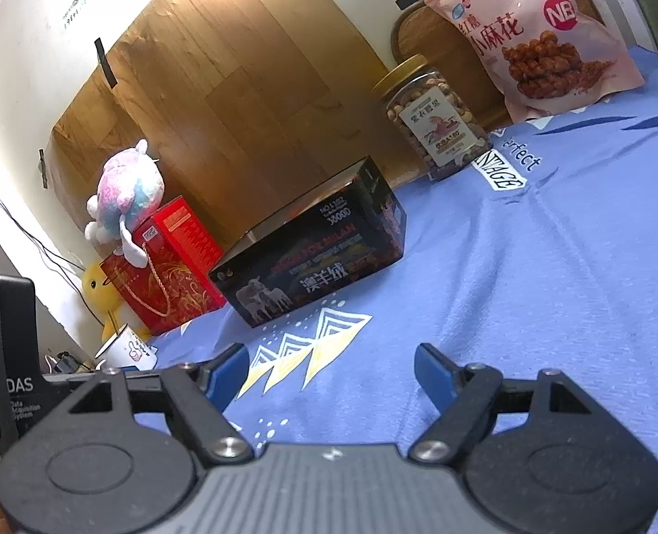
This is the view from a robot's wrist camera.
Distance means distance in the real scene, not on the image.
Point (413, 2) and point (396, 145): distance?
23.5 cm
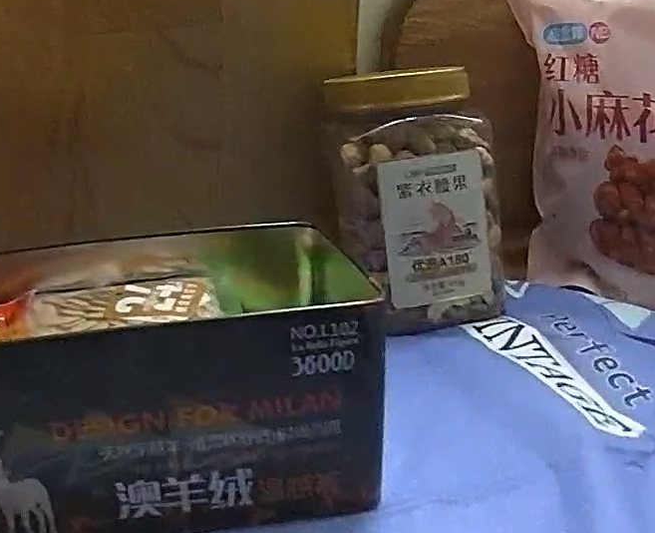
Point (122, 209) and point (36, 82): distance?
10.2 cm
